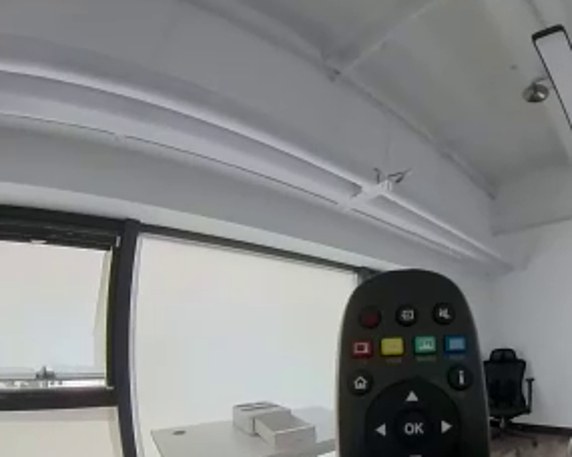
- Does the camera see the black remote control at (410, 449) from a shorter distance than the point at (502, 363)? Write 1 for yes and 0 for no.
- 1
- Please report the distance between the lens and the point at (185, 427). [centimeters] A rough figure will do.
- 123 centimeters, roughly.
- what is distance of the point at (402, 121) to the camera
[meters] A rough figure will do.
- 2.67 meters, roughly.
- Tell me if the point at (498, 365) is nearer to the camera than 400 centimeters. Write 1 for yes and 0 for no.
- 1
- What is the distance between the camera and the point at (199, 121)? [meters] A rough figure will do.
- Close to 1.41 meters.
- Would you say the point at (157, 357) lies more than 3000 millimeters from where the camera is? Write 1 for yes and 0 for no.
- 0
